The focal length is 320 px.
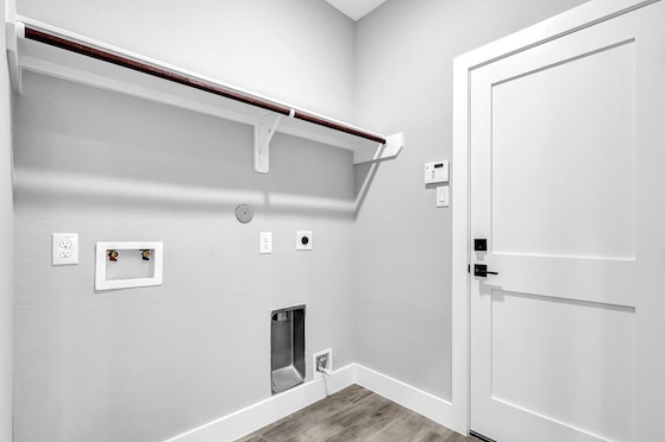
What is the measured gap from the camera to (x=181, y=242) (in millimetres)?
1569

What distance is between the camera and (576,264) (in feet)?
4.42

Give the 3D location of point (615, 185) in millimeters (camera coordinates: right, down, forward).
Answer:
(1180, -145, 1266)

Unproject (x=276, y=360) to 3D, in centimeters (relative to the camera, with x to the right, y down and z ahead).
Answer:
(-34, 86, 195)

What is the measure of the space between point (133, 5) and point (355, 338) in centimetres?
225

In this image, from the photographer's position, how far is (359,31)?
2.41 m

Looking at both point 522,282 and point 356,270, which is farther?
point 356,270

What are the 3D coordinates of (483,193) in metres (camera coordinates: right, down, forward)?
(0.81, -0.15, 1.65)

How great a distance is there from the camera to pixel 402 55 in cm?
210

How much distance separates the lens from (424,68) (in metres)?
1.97

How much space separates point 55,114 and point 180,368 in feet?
3.90

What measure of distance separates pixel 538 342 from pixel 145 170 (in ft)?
6.52

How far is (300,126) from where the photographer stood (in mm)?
1952

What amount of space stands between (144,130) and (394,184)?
1.41 meters

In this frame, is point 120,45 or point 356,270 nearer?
point 120,45

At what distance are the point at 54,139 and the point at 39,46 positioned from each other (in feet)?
1.03

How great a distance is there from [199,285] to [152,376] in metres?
0.43

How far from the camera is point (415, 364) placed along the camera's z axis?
6.38 feet

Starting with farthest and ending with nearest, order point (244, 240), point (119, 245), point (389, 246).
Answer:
point (389, 246) → point (244, 240) → point (119, 245)

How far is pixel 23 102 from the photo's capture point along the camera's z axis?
1.23 meters

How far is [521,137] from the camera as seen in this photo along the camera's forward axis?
1.54m

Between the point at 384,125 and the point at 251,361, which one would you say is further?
the point at 384,125

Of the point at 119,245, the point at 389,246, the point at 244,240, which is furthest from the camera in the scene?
the point at 389,246
